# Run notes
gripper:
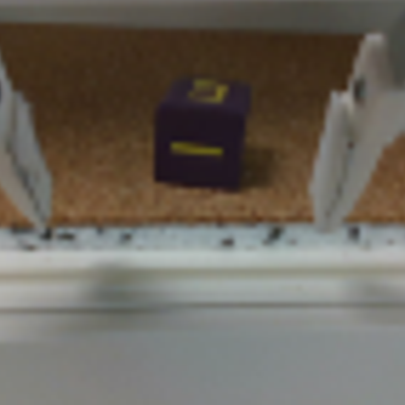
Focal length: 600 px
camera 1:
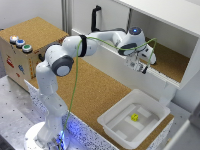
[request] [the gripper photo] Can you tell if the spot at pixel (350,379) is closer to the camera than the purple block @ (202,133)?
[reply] yes
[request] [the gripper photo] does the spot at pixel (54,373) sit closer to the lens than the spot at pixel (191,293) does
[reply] yes
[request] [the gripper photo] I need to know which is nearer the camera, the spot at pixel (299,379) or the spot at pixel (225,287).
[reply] the spot at pixel (299,379)
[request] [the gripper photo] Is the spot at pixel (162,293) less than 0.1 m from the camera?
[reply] no
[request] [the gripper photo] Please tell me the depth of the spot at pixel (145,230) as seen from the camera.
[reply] about 0.220 m
